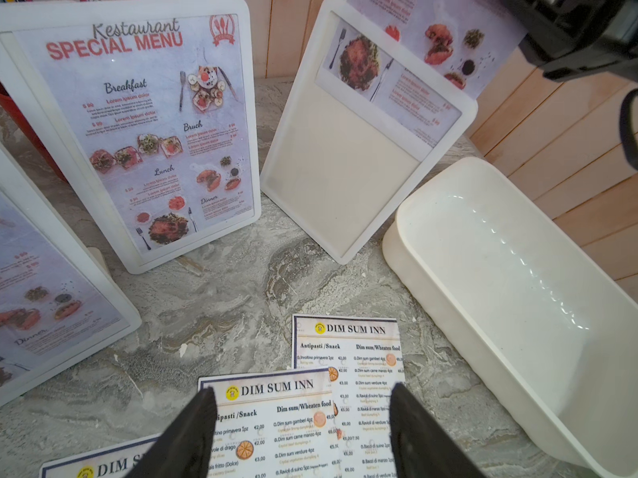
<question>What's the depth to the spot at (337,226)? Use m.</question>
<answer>About 0.339 metres.</answer>
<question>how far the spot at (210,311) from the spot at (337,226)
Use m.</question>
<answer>Best guess: 0.177 metres.</answer>
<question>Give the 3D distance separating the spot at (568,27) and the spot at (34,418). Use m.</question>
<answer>They're about 0.461 metres apart.</answer>
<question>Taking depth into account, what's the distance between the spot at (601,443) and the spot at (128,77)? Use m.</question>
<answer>I get 0.565 metres.</answer>
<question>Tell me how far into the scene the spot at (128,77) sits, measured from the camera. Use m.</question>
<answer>The depth is 0.183 metres.</answer>
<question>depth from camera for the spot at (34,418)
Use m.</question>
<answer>Looks like 0.215 metres.</answer>
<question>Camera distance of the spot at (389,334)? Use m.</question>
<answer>0.341 metres from the camera.</answer>
